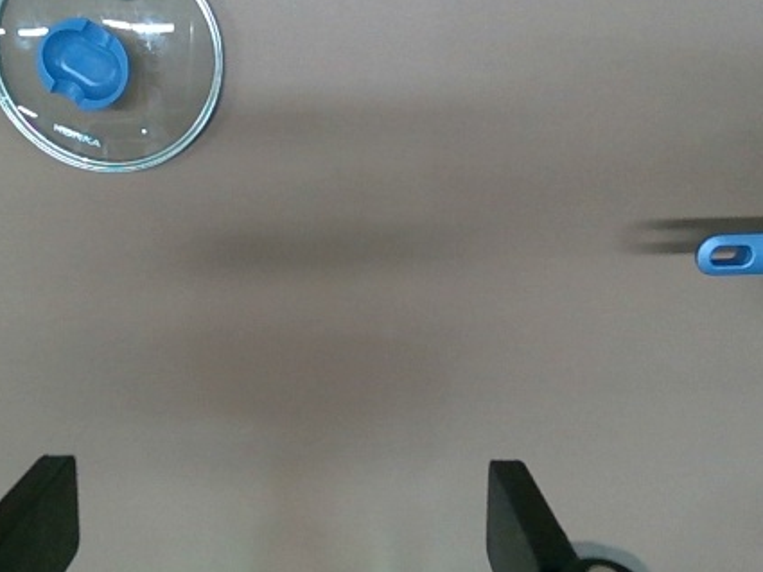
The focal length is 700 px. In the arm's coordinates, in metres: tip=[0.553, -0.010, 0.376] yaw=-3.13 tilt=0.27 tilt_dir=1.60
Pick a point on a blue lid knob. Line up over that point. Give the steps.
Blue lid knob: pixel (83, 65)
Spot straight below the gripper: (312, 115)
Gap right in the image ≈ -0.154 m
Gap up in the image ≈ 0.047 m
Image right, in the arm's axes = (cos(yaw), sin(yaw)) = (cos(-3.13), sin(-3.13)) = (-1.000, -0.012)
Image up, in the arm's axes = (-sin(yaw), cos(yaw)) = (0.012, -1.000)
Move = gap right × image right + gap up × image up = -0.154 × (-1.000, -0.012) + 0.047 × (0.012, -1.000) = (0.155, -0.045) m
Goal = tip + move = (0.553, -0.010) + (0.155, -0.045) = (0.708, -0.055) m
Distance to move = √(0.155² + (-0.045)²) = 0.161 m
Lined up already (within 0.02 m)? 0.161 ≥ 0.02, so no
